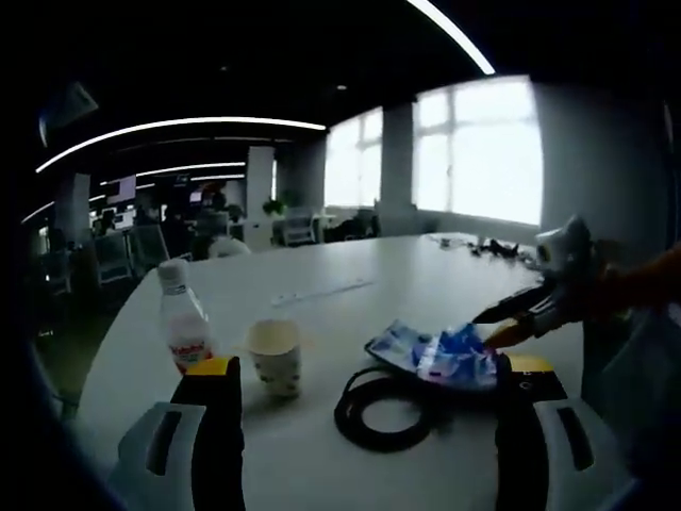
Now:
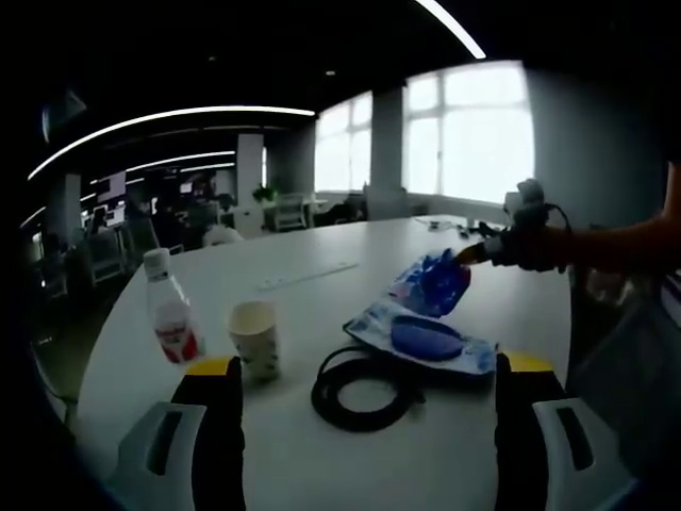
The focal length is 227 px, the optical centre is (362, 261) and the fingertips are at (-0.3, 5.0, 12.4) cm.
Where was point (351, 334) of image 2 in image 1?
[374, 354]
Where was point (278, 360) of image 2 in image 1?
[299, 380]
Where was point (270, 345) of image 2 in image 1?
[293, 365]
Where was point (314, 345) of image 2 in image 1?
[336, 365]
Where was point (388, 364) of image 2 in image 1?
[412, 385]
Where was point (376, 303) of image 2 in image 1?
[396, 322]
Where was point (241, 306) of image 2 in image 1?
[261, 323]
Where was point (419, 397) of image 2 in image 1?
[445, 420]
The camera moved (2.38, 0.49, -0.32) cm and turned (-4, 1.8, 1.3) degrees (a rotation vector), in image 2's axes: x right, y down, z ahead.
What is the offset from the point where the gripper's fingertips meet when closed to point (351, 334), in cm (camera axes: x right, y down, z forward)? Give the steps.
Same point in image 1: (374, 354)
Lens distortion: small
With the camera's turn undone = (374, 354) rotated by (4, -1.8, -1.3) degrees = (369, 336)
Shift in x = 369 - 351 = 18 px
Pixels from centre = 369 - 362 = 7 px
Depth = (focal length * move right - pixels from centre * move ahead) / shift = (227 * 2.38 - 7 * (-0.32)) / 18 = (540.26 - (-2.24)) / 18 = 542.5 / 18 = 30.1 cm
Right of the camera: about -1.5 cm
Down from the camera: about 9.9 cm
From the fingertips = (right, down, depth) - fingertips = (-1.5, 9.9, 30.1) - (-0.3, 5.0, 12.4) = (-1.2, 4.9, 17.7) cm
If I closed now, would that point be between the fingertips? no
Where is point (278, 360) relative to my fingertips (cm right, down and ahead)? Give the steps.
Same point in image 1: (299, 380)
Lens distortion: too large to triangulate
Depth: about 24.3 cm
Right of the camera: about -10.3 cm
Down from the camera: about 11.9 cm
From the fingertips = (right, down, depth) - fingertips = (-10.3, 11.9, 24.3) - (-0.3, 5.0, 12.4) = (-10.0, 6.9, 11.9) cm
If I closed now, would that point be between the fingertips? no
